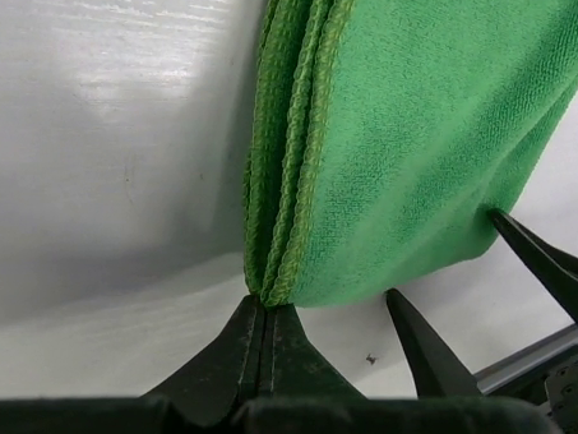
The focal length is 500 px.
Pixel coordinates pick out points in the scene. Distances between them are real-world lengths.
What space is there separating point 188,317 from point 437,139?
0.342 feet

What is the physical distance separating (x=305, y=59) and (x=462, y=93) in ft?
0.218

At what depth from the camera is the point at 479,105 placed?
0.177 metres

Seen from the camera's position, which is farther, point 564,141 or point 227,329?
point 564,141

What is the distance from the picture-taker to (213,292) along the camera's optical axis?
0.170 m

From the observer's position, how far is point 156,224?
0.142m

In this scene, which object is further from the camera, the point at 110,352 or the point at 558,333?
the point at 558,333

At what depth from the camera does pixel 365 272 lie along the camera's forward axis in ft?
0.592

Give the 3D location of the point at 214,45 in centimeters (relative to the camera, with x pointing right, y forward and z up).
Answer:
(-1.8, 12.7, 4.2)

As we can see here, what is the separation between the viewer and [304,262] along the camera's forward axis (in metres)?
0.148

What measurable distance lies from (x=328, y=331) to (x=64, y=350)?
0.386ft

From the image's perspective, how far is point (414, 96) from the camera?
15.7 centimetres

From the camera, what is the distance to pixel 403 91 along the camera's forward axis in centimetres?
15.4

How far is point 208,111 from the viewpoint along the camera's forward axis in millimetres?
135

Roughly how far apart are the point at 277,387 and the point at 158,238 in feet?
0.257

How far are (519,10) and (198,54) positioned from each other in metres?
0.105

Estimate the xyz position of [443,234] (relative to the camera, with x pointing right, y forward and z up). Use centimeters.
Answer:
(6.5, 21.2, -0.8)

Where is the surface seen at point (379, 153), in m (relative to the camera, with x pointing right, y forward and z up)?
(0.028, 0.158, 0.020)

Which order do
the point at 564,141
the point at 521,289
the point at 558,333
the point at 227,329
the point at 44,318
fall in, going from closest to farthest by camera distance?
the point at 227,329 → the point at 44,318 → the point at 564,141 → the point at 521,289 → the point at 558,333

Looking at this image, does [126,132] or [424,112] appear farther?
[424,112]

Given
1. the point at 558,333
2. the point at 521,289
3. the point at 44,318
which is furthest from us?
the point at 558,333

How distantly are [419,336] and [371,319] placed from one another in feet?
0.118

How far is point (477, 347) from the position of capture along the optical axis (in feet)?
1.175
